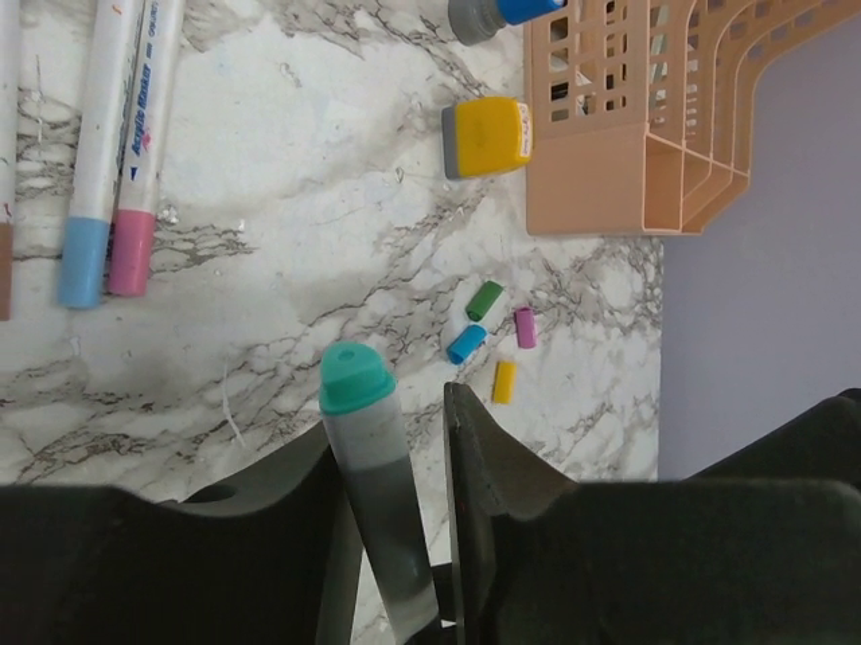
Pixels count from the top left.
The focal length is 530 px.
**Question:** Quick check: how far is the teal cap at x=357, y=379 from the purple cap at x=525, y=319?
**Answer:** 321 mm

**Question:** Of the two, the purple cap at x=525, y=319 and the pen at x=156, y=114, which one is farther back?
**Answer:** The purple cap

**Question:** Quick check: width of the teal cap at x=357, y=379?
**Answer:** 12 mm

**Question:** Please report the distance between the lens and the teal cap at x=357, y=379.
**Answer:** 86 mm

